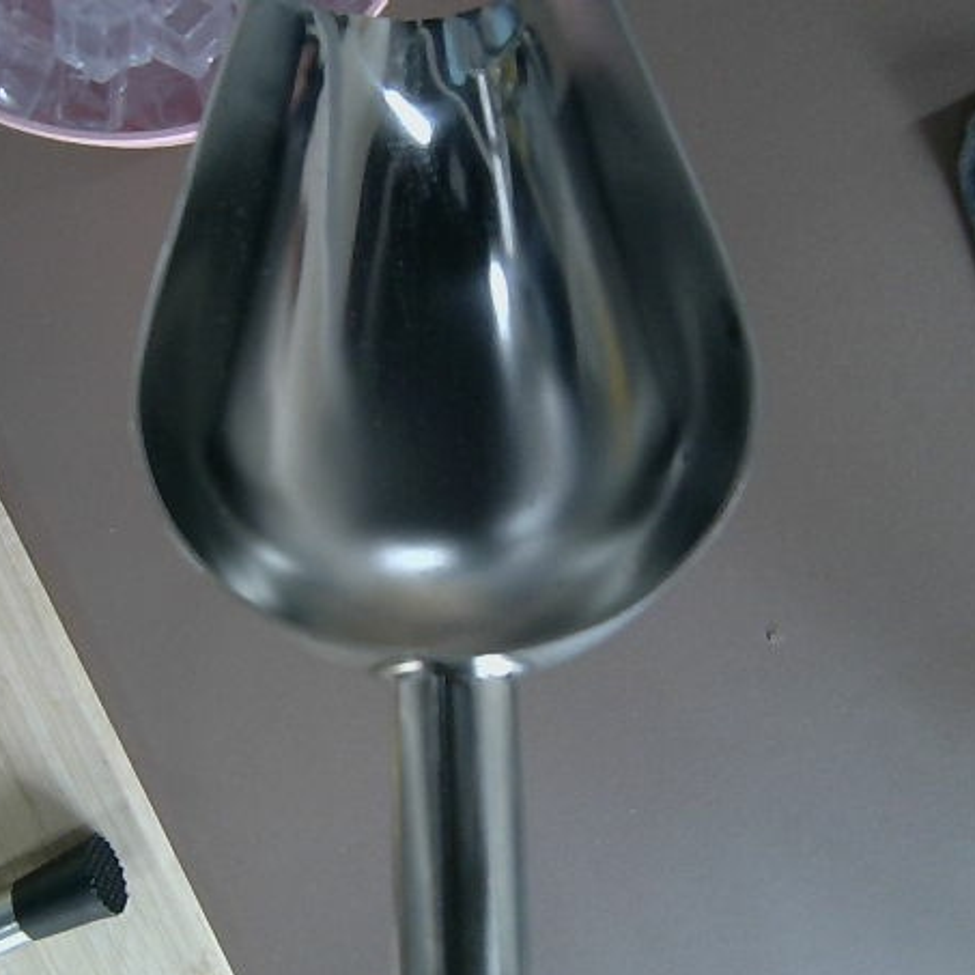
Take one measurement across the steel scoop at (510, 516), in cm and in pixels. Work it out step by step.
Physical span ≈ 6.8 cm
Edges: (173, 516), (717, 516)
Span in the image = 717 − 173 = 544 px
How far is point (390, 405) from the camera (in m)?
0.109
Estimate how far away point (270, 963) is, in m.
0.430
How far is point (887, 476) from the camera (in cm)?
41.8
